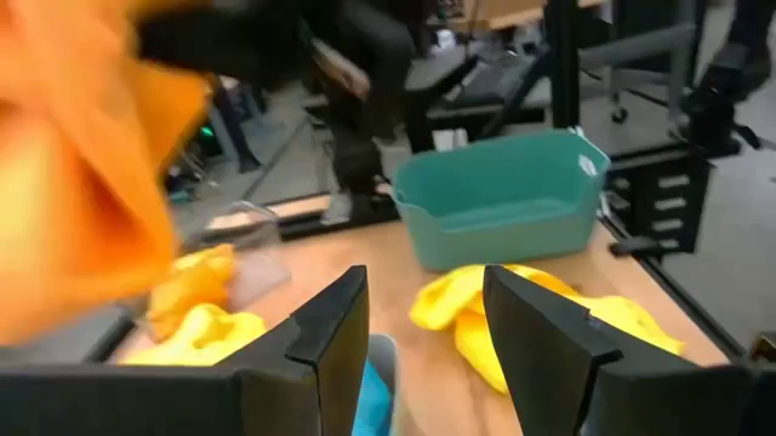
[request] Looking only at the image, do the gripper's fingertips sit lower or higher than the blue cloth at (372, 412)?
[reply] In the image, the gripper's fingertips appear higher than the blue cloth at (372, 412).
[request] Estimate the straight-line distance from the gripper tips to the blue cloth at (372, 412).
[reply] About 0.252 metres from the blue cloth at (372, 412).
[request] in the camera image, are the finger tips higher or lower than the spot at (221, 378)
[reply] The finger tips are higher in the camera image.
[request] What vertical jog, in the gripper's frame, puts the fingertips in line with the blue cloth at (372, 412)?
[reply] It's 0.200 metres down in the gripper's frame.
